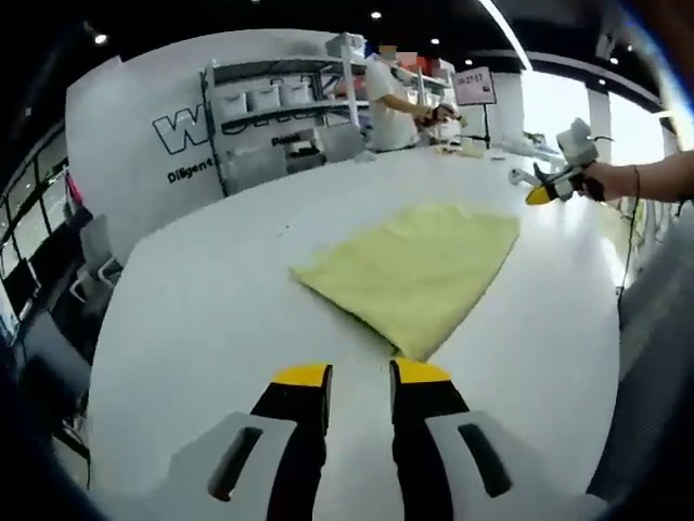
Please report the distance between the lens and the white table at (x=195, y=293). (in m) roughly 0.301 meters
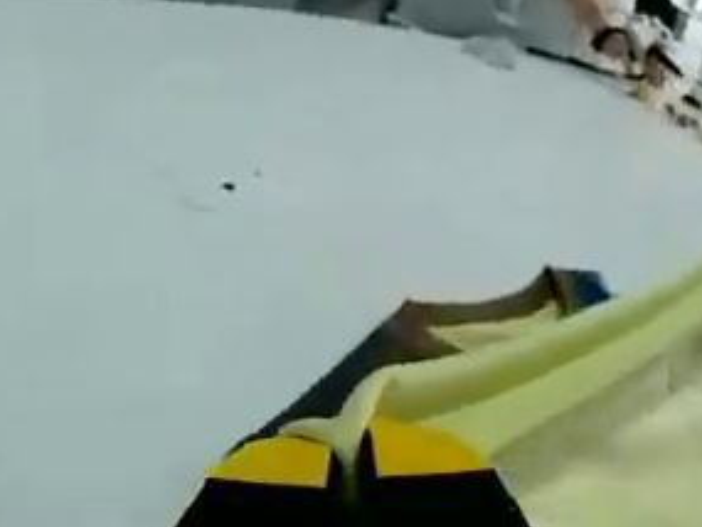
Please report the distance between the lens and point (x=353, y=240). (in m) roughly 0.332 meters
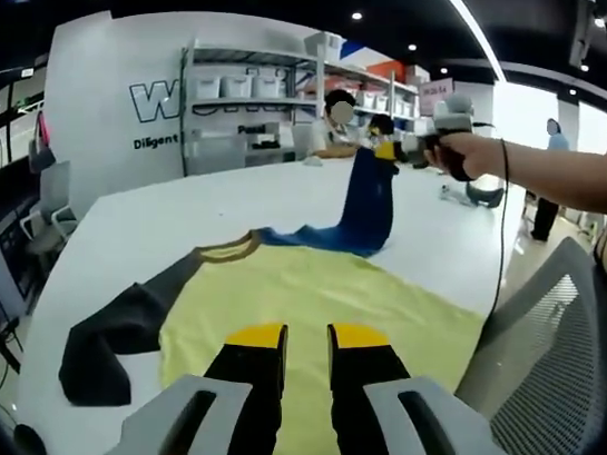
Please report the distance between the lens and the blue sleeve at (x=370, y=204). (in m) roughly 0.440 meters
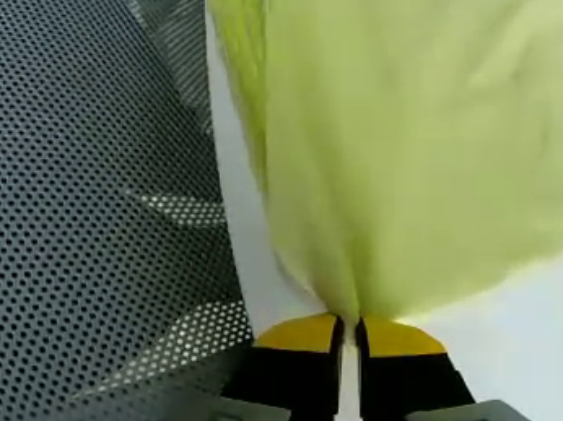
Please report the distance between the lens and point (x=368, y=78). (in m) roughly 0.125 meters
